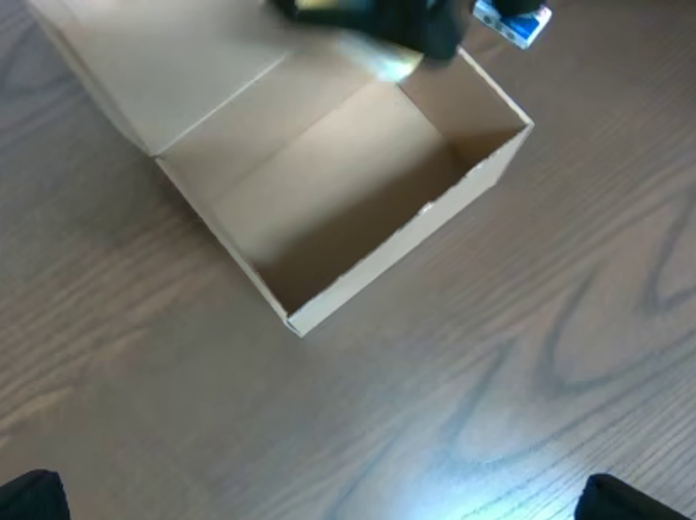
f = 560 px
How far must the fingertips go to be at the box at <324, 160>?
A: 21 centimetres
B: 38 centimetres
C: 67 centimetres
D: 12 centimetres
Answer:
B: 38 centimetres
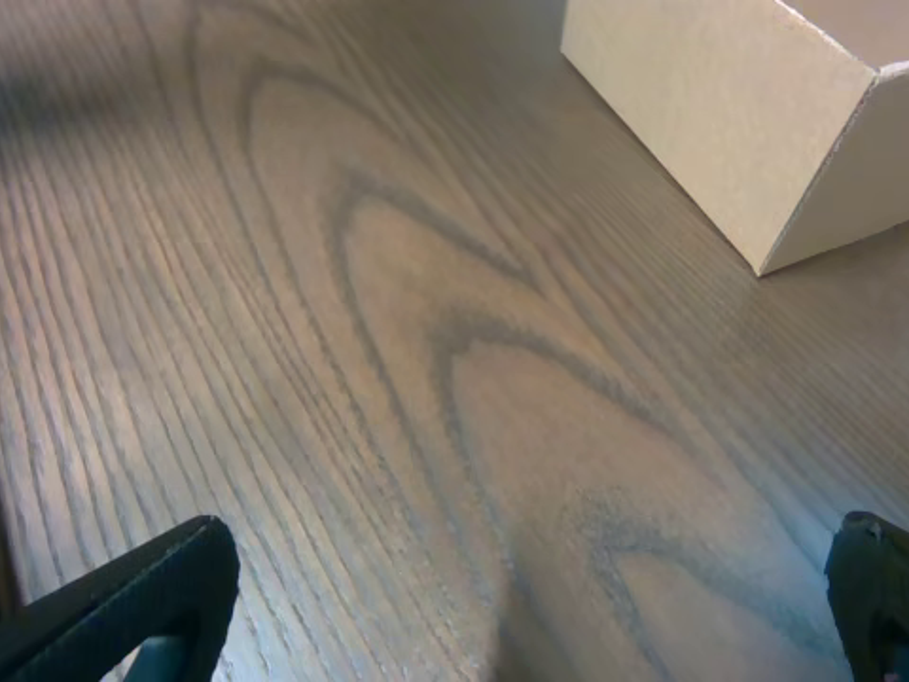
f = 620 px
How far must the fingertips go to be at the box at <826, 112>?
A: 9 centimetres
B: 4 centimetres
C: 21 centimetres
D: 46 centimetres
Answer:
C: 21 centimetres
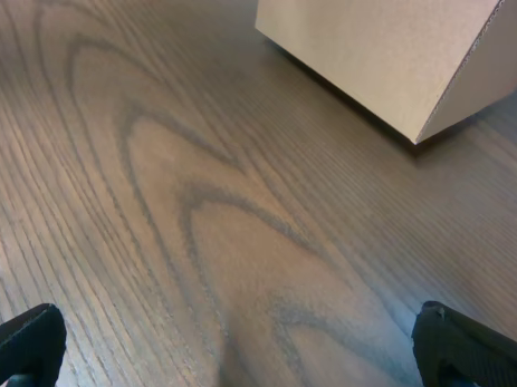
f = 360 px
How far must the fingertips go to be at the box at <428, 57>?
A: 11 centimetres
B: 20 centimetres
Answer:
B: 20 centimetres
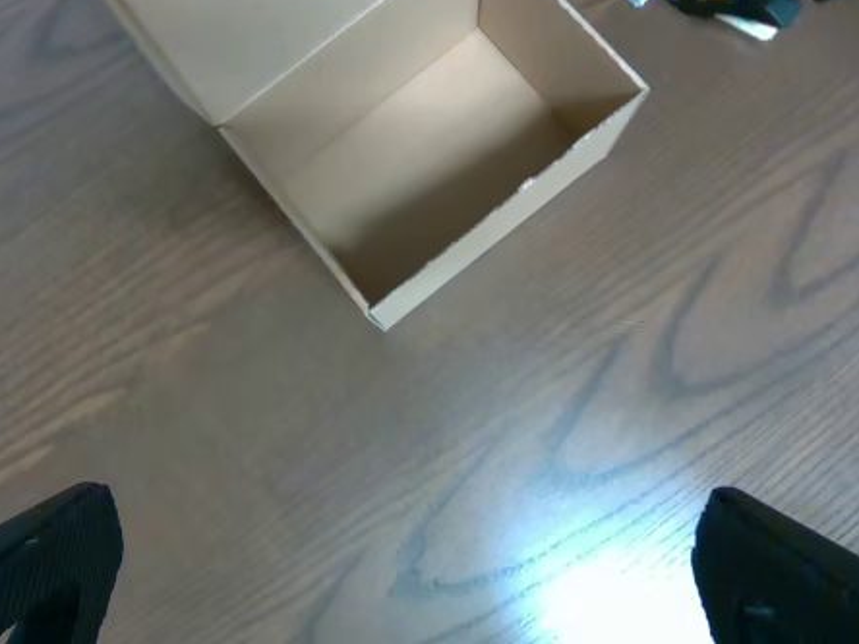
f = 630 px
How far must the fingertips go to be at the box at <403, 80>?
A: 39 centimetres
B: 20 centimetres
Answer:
A: 39 centimetres
